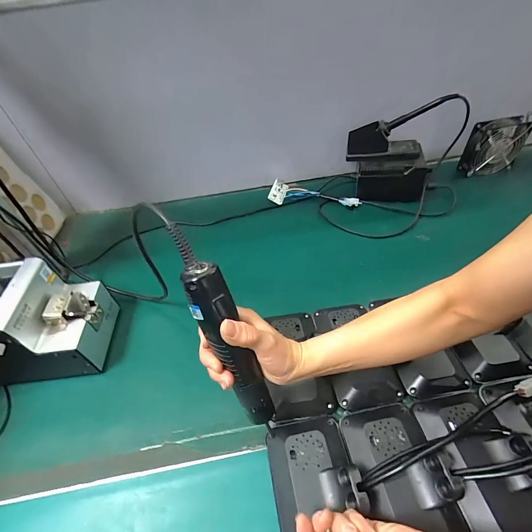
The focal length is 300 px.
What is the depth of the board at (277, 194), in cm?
73.7
